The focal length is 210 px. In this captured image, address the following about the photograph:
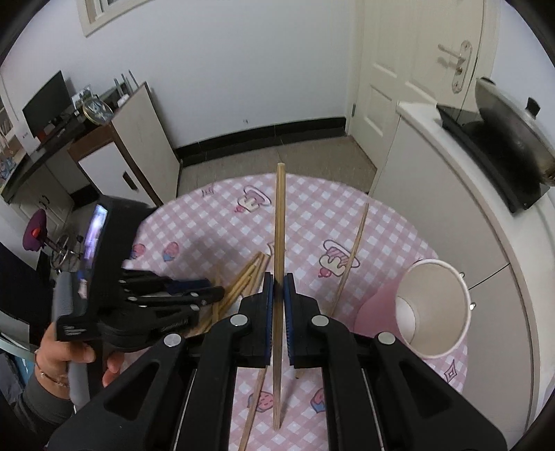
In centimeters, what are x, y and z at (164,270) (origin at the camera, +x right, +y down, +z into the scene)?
(-15.6, 6.2, 26.7)

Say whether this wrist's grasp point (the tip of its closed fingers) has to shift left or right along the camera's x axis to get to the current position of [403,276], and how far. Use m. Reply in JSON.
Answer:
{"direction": "right", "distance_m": 0.092}

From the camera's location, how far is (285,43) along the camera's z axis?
38.46 inches

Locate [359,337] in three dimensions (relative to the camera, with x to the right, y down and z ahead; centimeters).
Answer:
(3.3, 4.3, 7.2)

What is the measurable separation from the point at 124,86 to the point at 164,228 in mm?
1292

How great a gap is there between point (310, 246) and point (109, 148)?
3.123ft

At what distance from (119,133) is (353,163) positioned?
4.581 ft

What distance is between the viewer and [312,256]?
0.266 metres

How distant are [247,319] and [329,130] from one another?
1.755 m

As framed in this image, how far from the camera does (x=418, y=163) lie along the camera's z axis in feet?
1.208

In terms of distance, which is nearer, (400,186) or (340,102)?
(400,186)

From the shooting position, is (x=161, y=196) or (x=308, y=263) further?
(x=161, y=196)

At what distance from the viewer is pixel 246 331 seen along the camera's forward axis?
7.4cm

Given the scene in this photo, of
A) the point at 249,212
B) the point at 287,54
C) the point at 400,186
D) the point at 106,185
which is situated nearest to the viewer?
the point at 249,212

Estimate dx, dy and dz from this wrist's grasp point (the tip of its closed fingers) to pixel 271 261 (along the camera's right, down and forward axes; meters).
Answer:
(-0.007, 0.007, 0.136)

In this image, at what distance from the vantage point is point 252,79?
1159mm

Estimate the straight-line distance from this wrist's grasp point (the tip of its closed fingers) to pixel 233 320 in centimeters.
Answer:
5.5

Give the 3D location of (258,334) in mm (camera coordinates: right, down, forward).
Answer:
(-7, 41, 73)

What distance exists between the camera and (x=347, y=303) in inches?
8.99

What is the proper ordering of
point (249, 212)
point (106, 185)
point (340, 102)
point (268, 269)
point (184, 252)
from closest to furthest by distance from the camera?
point (268, 269)
point (184, 252)
point (249, 212)
point (106, 185)
point (340, 102)

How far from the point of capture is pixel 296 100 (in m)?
1.345

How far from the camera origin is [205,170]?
4.696ft

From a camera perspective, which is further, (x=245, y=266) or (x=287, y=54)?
(x=287, y=54)

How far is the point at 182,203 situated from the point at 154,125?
1091 mm

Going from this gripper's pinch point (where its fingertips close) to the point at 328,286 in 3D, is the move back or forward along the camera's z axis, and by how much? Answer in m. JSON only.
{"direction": "forward", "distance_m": 0.114}

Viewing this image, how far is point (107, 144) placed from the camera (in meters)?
0.667

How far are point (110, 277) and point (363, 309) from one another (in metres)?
0.226
